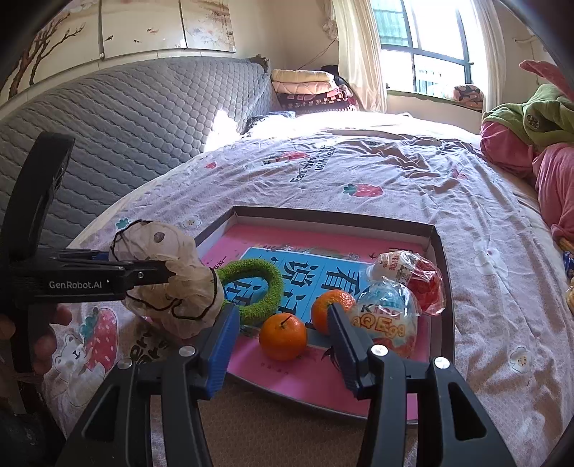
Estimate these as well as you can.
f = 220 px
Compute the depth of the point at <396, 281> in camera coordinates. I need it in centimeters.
about 14.3 cm
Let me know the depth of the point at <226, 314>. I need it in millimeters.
about 104 mm
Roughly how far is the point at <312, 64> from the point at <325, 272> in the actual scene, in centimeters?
about 272.1 cm
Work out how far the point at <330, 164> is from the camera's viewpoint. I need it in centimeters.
about 48.6 cm
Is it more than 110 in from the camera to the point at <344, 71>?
nope
